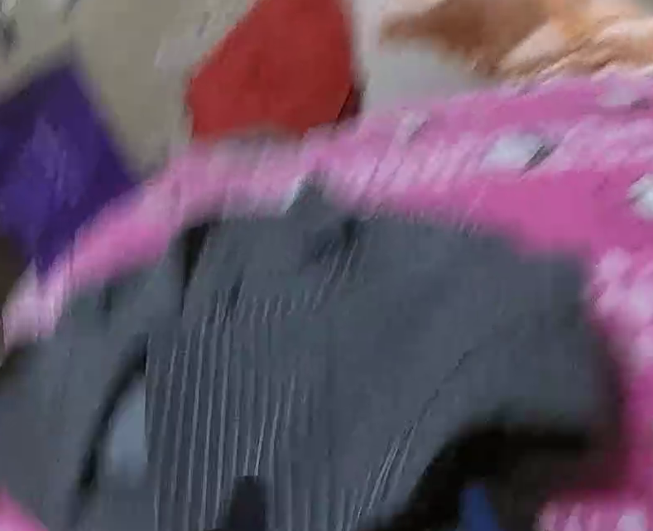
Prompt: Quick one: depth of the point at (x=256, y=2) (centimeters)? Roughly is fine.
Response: Roughly 85 centimeters.

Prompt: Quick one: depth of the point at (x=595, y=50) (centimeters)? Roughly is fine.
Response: Roughly 48 centimeters.

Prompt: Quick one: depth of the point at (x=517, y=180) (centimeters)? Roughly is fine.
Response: Roughly 31 centimeters.

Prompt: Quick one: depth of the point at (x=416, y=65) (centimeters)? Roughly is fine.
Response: Roughly 68 centimeters.

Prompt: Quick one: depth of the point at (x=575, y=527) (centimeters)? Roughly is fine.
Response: Roughly 18 centimeters.

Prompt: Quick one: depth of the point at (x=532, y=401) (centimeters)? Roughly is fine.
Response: Roughly 18 centimeters.

